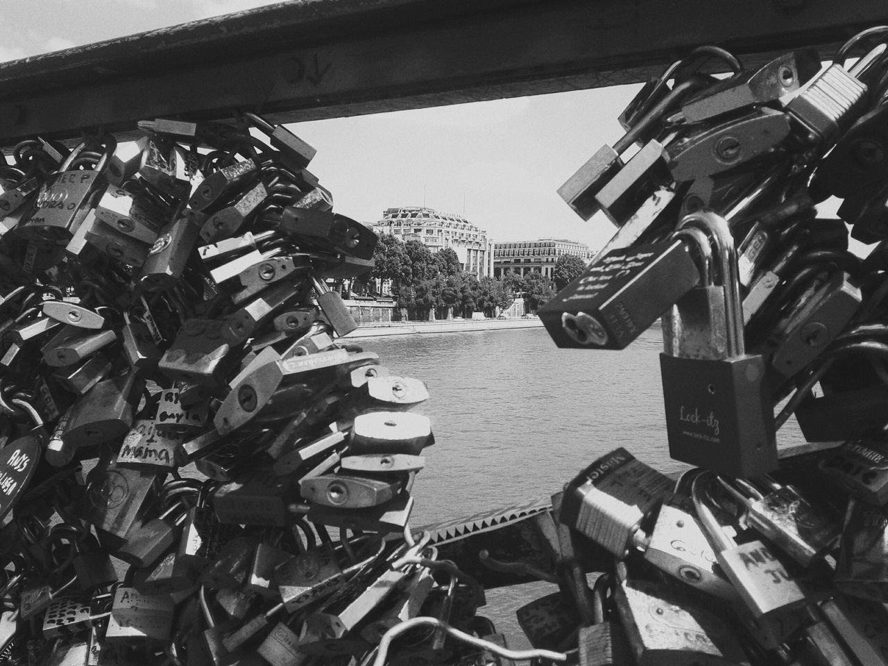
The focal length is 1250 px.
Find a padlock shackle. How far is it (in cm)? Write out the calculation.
Pixel: (726, 272)
Endpoints: (707, 211), (744, 352)
Size in the image = √((744 − 707)² + (352 − 211)²) = 146 px
Actual size ≈ 4.7 cm
Distance = focal length × actual size / size in the image = 1250 × 4.7 / 146 = 40.2 cm
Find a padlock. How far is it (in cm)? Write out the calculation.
Pixel: (720, 388)
Endpoints: (713, 214), (726, 473)
Size in the image = √((726 − 713)² + (473 − 214)²) = 259 px
Actual size ≈ 8.2 cm
Distance = focal length × actual size / size in the image = 1250 × 8.2 / 259 = 39.6 cm
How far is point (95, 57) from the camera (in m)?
0.56
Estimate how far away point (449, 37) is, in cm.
49.1
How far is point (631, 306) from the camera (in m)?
0.37
